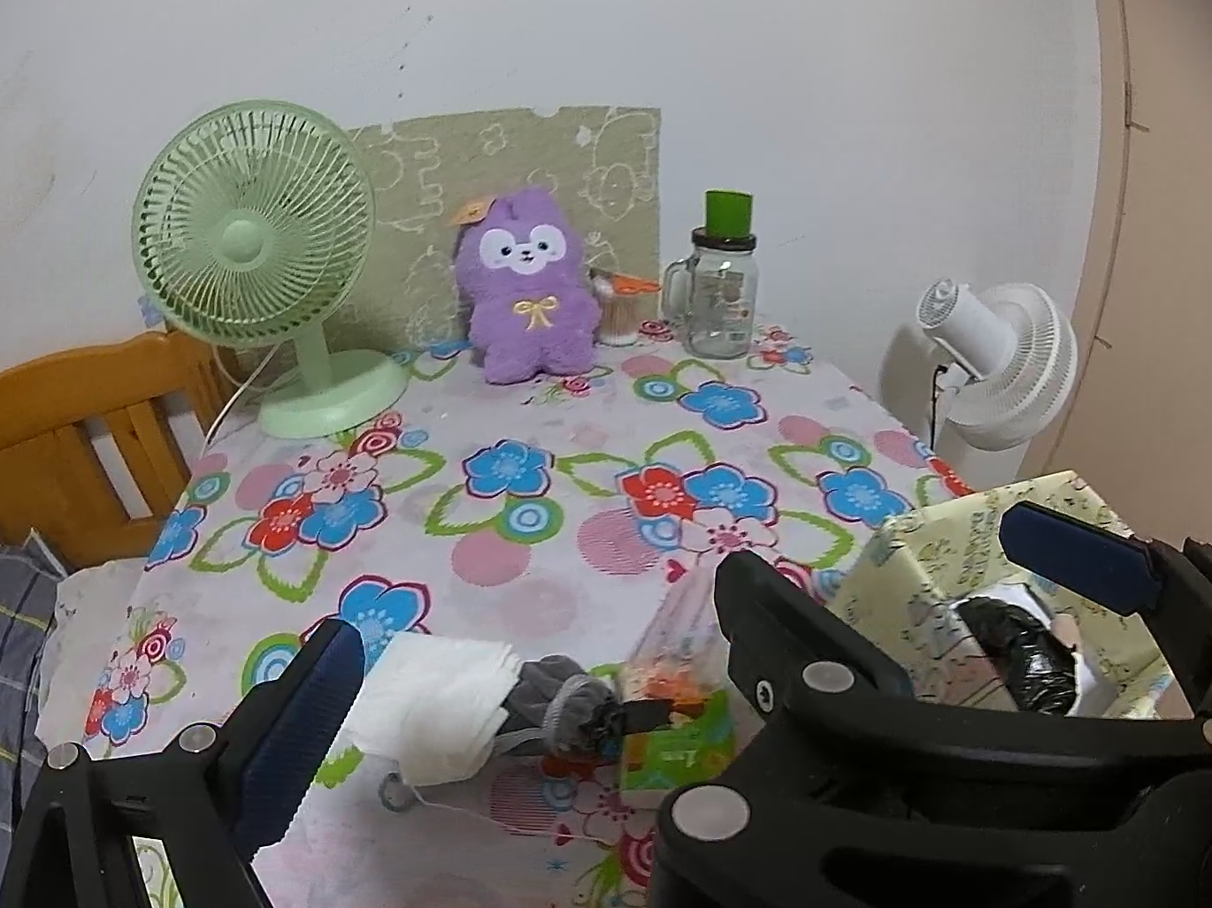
Want the green desk fan closer to the image centre? Push it from which side, left or right?
a. right b. left
b. left

First claim: the green desk fan is not nearer the camera than the purple plush toy. Second claim: the purple plush toy is not nearer the camera than the green desk fan. Which is mistaken, the second claim or the first claim?
a. the second claim b. the first claim
b. the first claim

If this image were mirrored top-to-bottom, would the green desk fan then be to the left or right of the green lid?
a. right b. left
b. left

To close the gap between the purple plush toy and the green lid by moving only the green lid, which way should the arm slide it in the image, left or right?
a. left b. right
a. left

